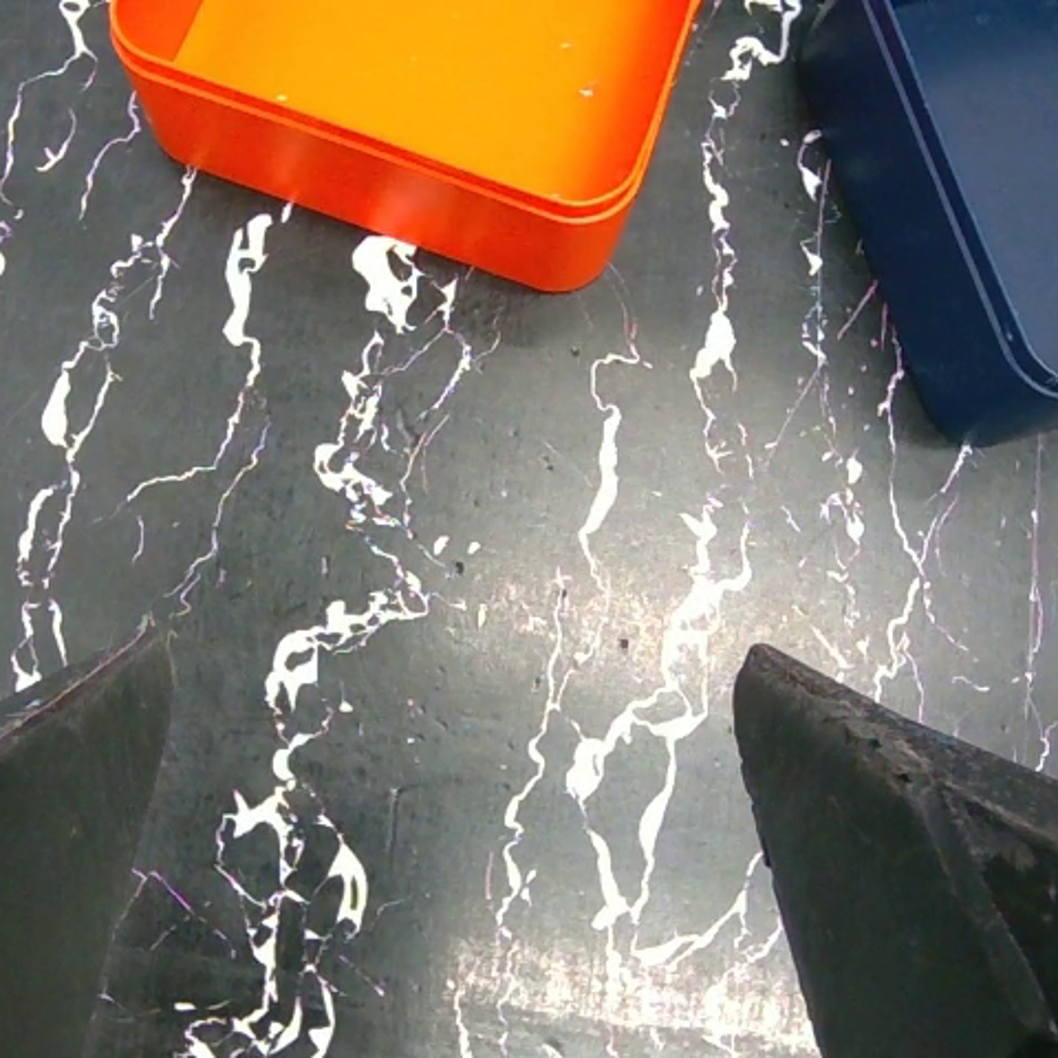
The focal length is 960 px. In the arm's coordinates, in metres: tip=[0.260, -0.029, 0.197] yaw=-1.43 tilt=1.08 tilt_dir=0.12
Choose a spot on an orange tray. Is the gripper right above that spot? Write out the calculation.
Orange tray: pixel (448, 120)
Spot straight below the gripper: (425, 693)
Offset right in the image ≈ 0.006 m
Offset up in the image ≈ 0.217 m
Image right, in the arm's axes = (cos(yaw), sin(yaw)) = (cos(-1.43), sin(-1.43)) = (0.140, -0.990)
Image up, in the arm's axes = (-sin(yaw), cos(yaw)) = (0.990, 0.140)
Move = offset right × image right + offset up × image up = 0.006 × (0.140, -0.990) + 0.217 × (0.990, 0.140) = (0.216, 0.024) m
Goal = tip + move = (0.260, -0.029) + (0.216, 0.024) = (0.476, -0.005) m
Length of the move = √(0.216² + 0.024²) = 0.217 m
Lined up (within 0.02 m)? 0.217 ≥ 0.02, so no
